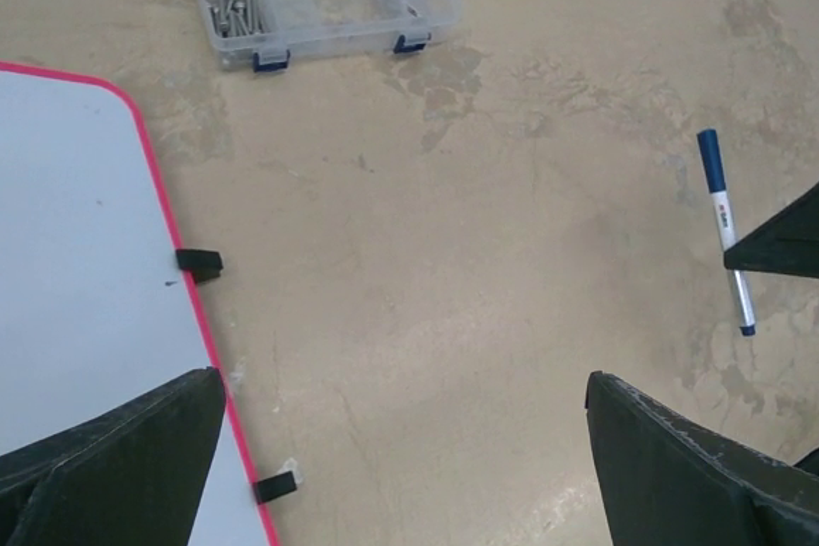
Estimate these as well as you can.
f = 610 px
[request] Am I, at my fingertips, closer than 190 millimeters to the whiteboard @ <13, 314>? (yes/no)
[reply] No
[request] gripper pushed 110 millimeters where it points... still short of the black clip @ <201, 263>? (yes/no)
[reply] Yes
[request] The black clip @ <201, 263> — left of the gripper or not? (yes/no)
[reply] Yes
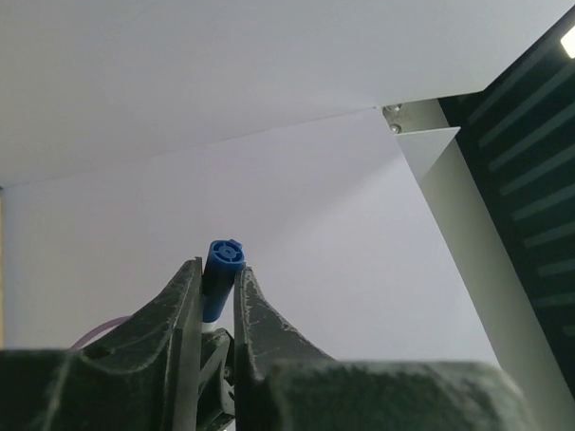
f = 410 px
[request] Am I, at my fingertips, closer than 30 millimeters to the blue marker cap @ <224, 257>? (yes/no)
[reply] Yes
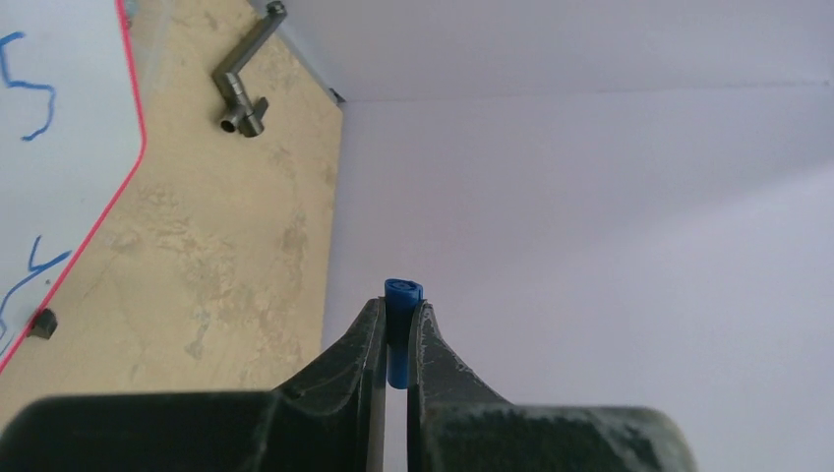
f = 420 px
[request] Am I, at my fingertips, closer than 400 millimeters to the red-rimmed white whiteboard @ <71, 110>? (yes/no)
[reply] Yes
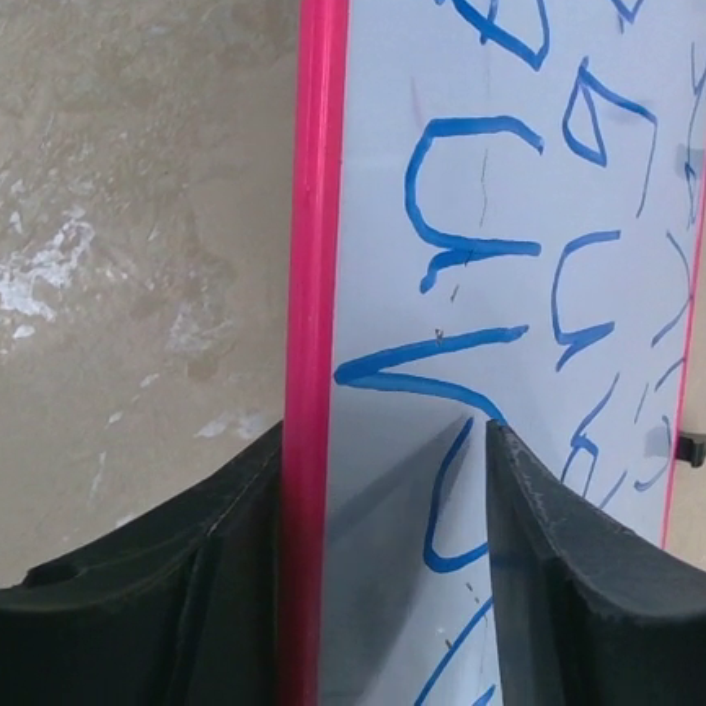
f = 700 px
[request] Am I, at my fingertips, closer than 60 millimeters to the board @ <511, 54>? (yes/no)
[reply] No
